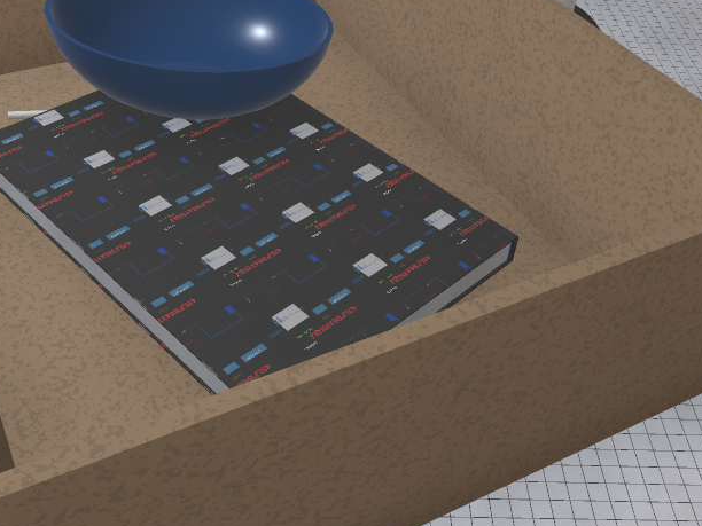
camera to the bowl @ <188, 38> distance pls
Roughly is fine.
53 centimeters
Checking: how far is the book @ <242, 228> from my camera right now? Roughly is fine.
42 centimeters
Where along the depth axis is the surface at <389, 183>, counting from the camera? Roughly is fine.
45 centimeters
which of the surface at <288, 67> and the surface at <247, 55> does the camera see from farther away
the surface at <247, 55>
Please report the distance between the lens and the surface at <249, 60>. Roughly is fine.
52 centimeters
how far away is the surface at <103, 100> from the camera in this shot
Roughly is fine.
49 centimeters
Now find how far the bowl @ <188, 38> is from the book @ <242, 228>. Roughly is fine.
17 centimeters
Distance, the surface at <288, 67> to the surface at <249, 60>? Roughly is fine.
10 centimeters
